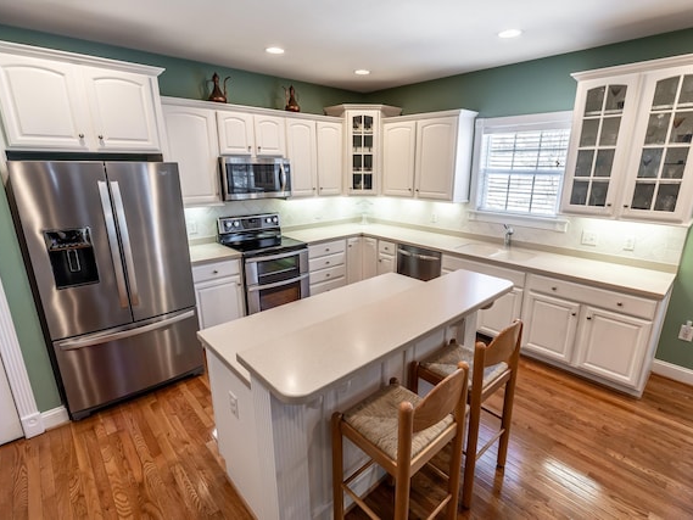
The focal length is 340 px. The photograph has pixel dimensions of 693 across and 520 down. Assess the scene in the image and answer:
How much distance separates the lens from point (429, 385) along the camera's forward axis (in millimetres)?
2086

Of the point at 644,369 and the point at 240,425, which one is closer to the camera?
the point at 240,425

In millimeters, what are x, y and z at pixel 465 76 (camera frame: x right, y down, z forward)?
(1265, -1934, 3571)

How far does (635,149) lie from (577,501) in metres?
2.33

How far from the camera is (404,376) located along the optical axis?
184 cm

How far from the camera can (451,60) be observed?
3131mm

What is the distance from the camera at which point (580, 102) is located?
2593 millimetres

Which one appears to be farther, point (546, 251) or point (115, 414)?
point (546, 251)

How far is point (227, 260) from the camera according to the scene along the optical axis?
321cm

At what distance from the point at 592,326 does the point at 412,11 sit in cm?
259

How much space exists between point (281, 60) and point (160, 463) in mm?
3272

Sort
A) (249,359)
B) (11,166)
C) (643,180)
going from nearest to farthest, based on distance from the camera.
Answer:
(249,359)
(11,166)
(643,180)

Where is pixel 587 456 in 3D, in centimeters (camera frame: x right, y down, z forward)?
(148, 120, 205)

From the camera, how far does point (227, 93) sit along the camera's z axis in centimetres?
350

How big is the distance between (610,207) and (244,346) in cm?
279

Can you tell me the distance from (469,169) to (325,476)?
3.23 meters

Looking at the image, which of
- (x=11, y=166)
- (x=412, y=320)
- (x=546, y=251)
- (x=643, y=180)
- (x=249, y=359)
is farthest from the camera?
(x=546, y=251)

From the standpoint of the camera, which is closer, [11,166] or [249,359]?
[249,359]

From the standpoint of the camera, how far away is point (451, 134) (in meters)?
3.51

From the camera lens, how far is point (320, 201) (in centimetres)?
452

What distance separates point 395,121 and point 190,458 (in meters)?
3.67

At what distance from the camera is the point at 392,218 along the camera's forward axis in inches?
183

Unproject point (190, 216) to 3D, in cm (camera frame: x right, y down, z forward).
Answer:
(-154, -44, 351)
